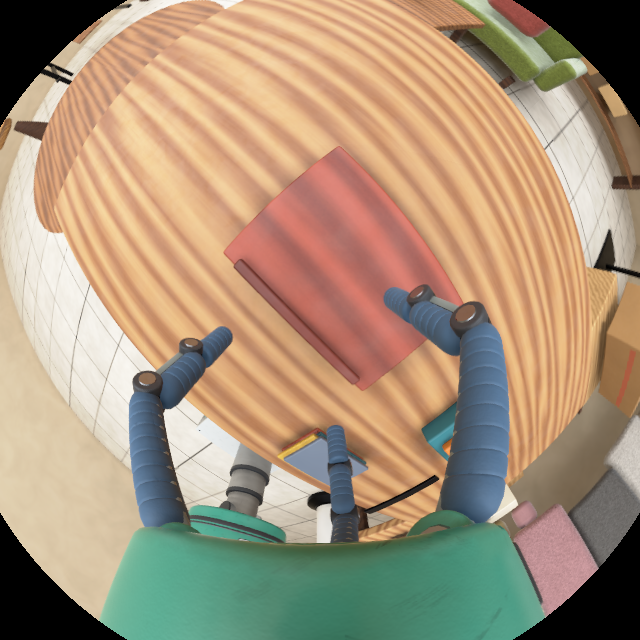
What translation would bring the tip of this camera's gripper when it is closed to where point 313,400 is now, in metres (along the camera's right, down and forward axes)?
(-0.008, 0.090, 0.162)

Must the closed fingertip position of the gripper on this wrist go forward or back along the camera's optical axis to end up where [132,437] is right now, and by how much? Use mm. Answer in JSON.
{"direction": "back", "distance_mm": 113}

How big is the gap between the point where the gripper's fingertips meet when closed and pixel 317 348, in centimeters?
6.3

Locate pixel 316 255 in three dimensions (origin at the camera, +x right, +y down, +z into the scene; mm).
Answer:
(-3, -61, 207)

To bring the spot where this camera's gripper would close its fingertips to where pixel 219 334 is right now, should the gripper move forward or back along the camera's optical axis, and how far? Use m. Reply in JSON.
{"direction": "back", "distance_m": 0.025}

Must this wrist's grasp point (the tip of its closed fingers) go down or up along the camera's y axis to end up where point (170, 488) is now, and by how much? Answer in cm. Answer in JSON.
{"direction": "down", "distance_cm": 1.8}

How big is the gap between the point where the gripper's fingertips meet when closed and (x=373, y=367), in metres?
0.103

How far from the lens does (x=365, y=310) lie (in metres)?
0.224

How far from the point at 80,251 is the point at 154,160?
243 millimetres

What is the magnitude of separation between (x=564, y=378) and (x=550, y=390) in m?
0.076

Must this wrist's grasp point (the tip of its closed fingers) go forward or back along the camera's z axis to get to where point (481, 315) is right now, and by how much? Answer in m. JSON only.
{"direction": "back", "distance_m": 0.102}

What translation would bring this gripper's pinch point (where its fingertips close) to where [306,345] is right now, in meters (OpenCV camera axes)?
(-0.016, 0.003, 0.134)

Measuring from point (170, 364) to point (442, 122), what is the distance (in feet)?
1.342

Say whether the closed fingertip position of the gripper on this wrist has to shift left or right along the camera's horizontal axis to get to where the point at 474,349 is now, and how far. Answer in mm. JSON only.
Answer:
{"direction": "right", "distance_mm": 48}

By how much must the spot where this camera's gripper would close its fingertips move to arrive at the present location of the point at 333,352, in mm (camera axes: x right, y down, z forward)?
(16, 2, 67)

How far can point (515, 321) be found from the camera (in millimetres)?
291

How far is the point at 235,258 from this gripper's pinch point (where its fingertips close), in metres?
0.130

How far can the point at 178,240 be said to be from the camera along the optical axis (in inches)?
9.89

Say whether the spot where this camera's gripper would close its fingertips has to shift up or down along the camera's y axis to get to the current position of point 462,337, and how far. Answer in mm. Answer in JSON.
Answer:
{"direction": "up", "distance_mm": 25}

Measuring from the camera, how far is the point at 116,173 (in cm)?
20.6
